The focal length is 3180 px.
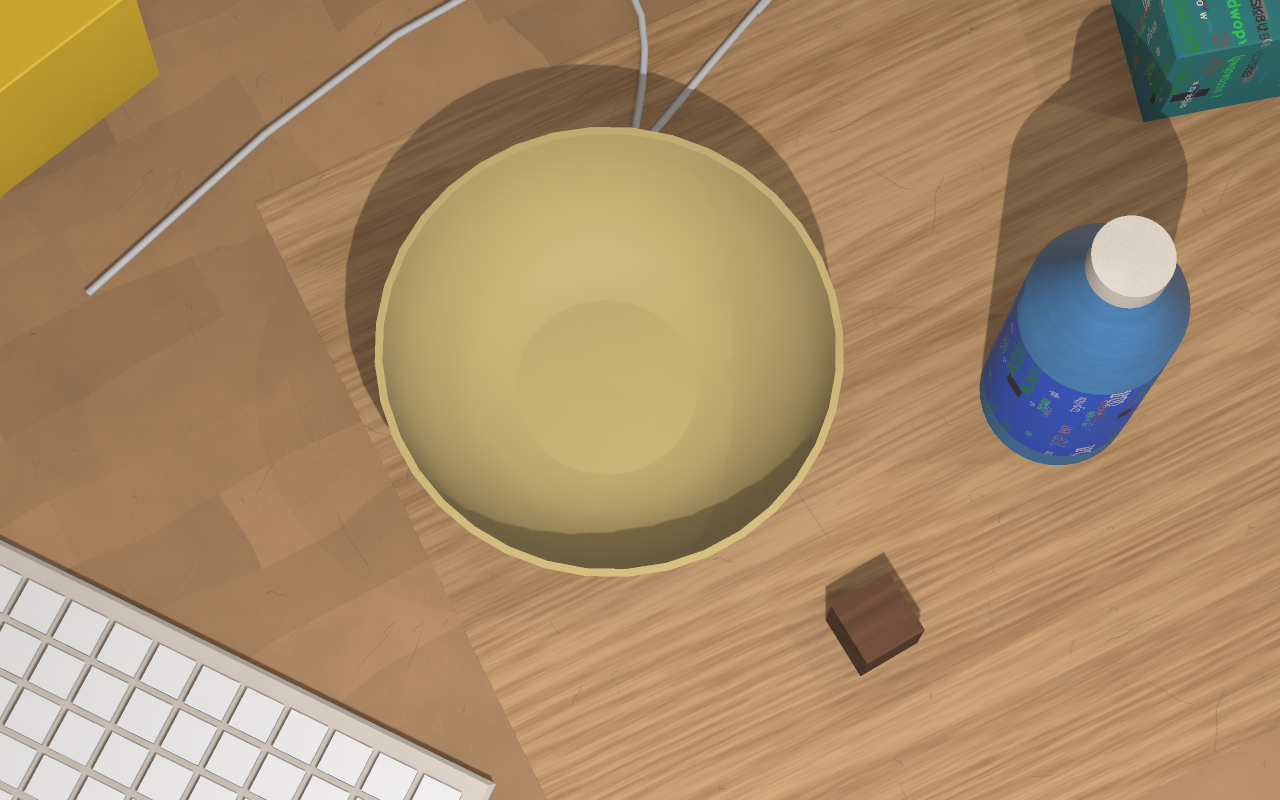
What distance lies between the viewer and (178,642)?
1227 mm

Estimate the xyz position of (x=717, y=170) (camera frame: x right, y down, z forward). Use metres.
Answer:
(0.030, -0.090, 1.242)

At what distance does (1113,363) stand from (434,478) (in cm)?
26.2

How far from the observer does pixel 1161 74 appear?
1.268m

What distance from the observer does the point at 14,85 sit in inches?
47.62

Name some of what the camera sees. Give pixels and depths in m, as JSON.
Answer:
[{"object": "cube", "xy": [874, 624], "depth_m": 1.224}, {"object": "bottle", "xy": [1085, 340], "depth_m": 1.140}]

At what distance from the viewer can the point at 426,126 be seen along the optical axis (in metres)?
1.301

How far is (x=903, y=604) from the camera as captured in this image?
48.29 inches

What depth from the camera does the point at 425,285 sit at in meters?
1.245

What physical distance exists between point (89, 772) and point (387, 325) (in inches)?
8.05

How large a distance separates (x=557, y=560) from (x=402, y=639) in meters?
0.078

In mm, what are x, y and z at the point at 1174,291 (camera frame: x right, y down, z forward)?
(192, -39, 1142)

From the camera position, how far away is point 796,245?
1.236 meters

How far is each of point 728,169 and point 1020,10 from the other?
0.166 meters

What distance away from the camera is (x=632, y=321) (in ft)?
4.189
